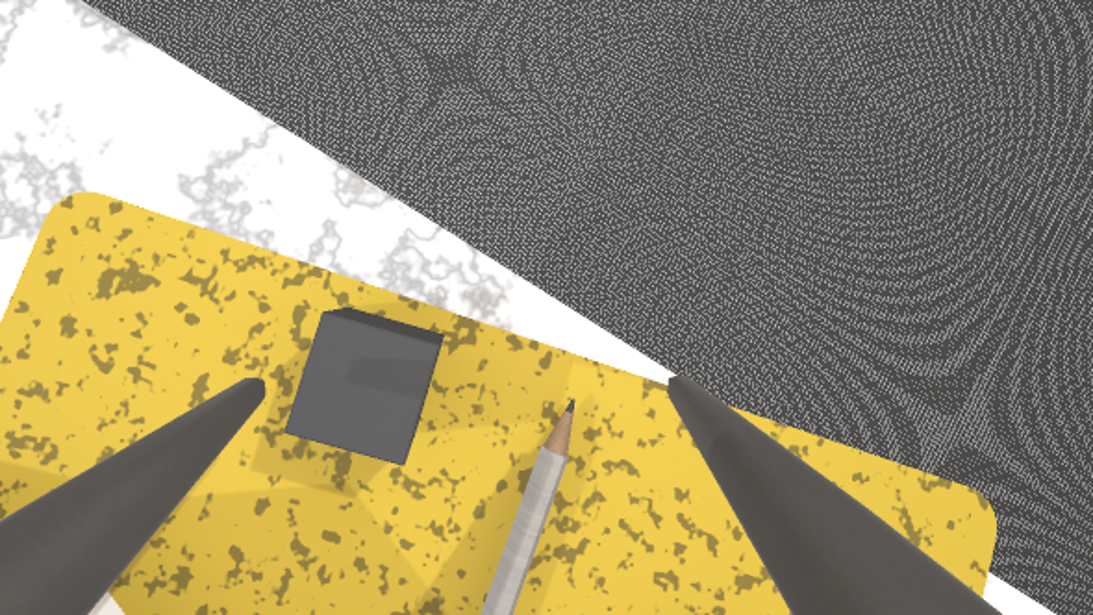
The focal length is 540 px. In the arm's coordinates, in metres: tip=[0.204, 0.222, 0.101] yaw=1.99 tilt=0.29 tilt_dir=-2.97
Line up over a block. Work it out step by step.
Block: at (365, 384)
Spot straight below the gripper: (465, 358)
Offset right in the picture ≈ -0.027 m
Offset up in the picture ≈ -0.002 m
Picture right, in the arm's axes = (cos(yaw), sin(yaw)) = (cos(1.99), sin(1.99)) = (-0.407, 0.913)
Picture up, in the arm's axes = (-sin(yaw), cos(yaw)) = (-0.913, -0.407)
Move = offset right × picture right + offset up × picture up = -0.027 × (-0.407, 0.913) + (-0.002) × (-0.913, -0.407) = (0.013, -0.024) m
Target = tip + move = (0.204, 0.222) + (0.013, -0.024) = (0.217, 0.198) m
Length of the move = √(0.013² + (-0.024)²) = 0.027 m
Lined up before the move (within 0.02 m)? 0.027 ≥ 0.02, so no
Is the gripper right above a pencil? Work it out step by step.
Pencil: at (517, 554)
Spot straight below the gripper: (465, 358)
Offset right in the picture ≈ 0.016 m
Offset up in the picture ≈ -0.060 m
Picture right, in the arm's axes = (cos(yaw), sin(yaw)) = (cos(1.99), sin(1.99)) = (-0.407, 0.913)
Picture up, in the arm's axes = (-sin(yaw), cos(yaw)) = (-0.913, -0.407)
Move = offset right × picture right + offset up × picture up = 0.016 × (-0.407, 0.913) + (-0.060) × (-0.913, -0.407) = (0.048, 0.039) m
Target = tip + move = (0.204, 0.222) + (0.048, 0.039) = (0.252, 0.261) m
Length of the move = √(0.048² + 0.039²) = 0.062 m
Lined up (within 0.02 m)? 0.062 ≥ 0.02, so no
